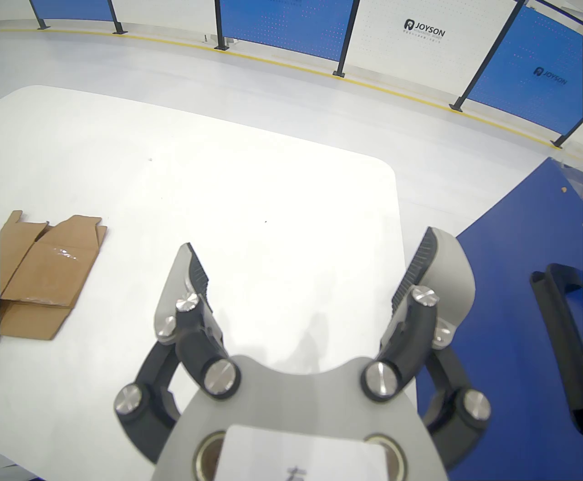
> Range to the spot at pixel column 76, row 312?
9.1 inches.
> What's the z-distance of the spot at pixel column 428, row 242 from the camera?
3.6 inches.
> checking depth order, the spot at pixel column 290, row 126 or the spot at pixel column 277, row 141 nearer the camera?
The spot at pixel column 277, row 141.
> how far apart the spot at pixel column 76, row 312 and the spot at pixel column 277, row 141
17.4 inches.
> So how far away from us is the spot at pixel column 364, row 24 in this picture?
81.9 inches.
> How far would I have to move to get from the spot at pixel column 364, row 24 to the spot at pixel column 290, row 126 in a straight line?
54.0 inches.
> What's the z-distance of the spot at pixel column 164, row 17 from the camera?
100.2 inches.
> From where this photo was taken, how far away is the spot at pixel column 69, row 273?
9.8 inches.
